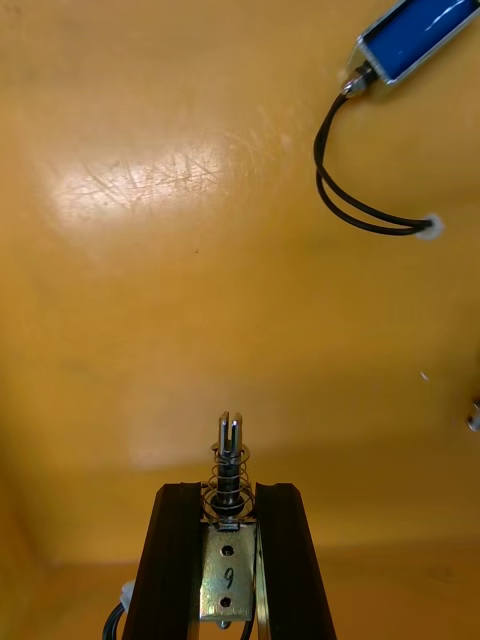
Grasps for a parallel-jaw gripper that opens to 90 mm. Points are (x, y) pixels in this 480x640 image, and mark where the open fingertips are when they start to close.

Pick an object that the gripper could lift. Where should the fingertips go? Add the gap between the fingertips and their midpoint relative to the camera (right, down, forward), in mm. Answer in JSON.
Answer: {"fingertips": [[369, 264], [397, 171]], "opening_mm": 28, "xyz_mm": [46, -27, 118]}

